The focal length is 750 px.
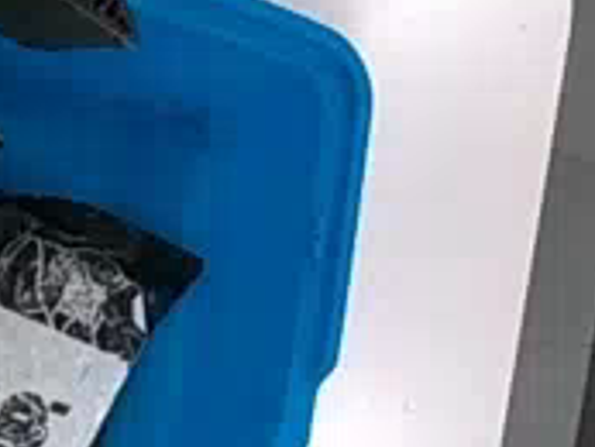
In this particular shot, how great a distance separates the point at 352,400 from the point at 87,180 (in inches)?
6.28

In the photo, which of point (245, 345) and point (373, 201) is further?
point (373, 201)

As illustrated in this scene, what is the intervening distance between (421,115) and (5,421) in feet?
0.76

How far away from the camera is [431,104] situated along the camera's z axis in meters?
0.38

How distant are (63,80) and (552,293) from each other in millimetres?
1420

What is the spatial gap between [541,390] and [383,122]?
4.421ft

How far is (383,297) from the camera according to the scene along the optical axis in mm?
367

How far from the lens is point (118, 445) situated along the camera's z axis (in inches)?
12.05

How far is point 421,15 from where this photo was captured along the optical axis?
370 millimetres

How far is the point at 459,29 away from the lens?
384 millimetres

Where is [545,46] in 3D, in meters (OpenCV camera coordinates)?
(0.141, -0.101, 0.415)

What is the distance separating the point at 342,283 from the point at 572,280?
1.44 metres

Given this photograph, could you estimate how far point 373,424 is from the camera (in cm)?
36.8

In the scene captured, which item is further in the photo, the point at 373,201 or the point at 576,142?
the point at 576,142

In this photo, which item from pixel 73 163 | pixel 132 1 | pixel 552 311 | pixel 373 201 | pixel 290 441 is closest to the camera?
pixel 132 1

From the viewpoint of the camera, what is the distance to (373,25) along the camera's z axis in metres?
0.36

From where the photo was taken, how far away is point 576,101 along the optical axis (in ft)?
5.05

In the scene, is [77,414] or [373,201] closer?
[77,414]

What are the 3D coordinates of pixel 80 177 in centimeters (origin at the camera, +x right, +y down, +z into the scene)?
(-7.9, -1.7, 29.5)

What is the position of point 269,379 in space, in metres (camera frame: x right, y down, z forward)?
(-0.009, 0.057, 0.271)

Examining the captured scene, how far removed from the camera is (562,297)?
61.41 inches

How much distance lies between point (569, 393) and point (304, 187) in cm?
150.9

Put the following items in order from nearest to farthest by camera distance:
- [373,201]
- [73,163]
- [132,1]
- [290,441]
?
[132,1]
[290,441]
[73,163]
[373,201]
